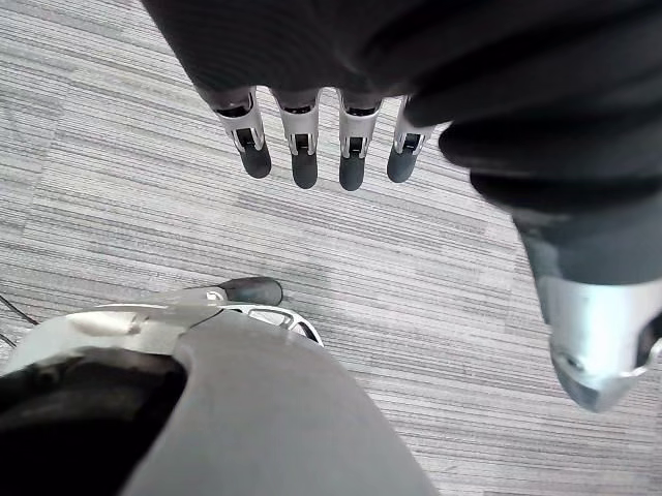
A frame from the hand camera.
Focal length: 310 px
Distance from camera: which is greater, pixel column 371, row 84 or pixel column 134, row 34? pixel column 134, row 34
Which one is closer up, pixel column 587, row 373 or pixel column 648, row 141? pixel column 648, row 141
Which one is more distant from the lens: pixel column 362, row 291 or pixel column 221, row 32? pixel column 362, row 291
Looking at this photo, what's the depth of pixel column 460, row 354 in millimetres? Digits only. 666
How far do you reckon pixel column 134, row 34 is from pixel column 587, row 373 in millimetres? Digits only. 792
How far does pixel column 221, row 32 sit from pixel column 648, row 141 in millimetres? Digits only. 81
